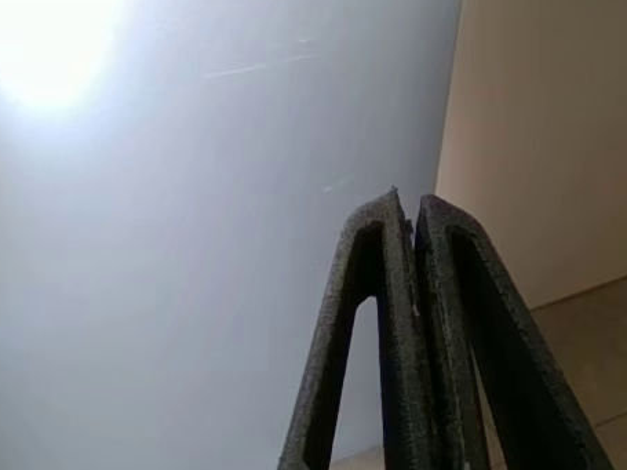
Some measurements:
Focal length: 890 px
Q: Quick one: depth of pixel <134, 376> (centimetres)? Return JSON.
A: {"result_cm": 89.2}
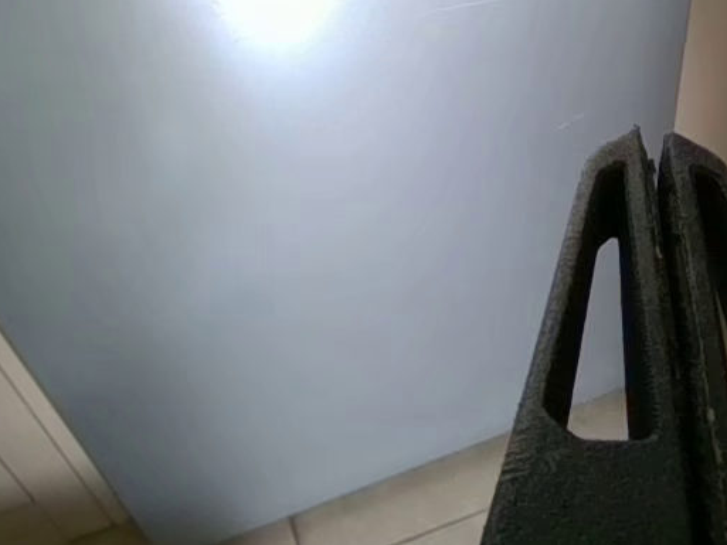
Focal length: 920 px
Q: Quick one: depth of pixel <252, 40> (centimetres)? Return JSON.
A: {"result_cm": 67.1}
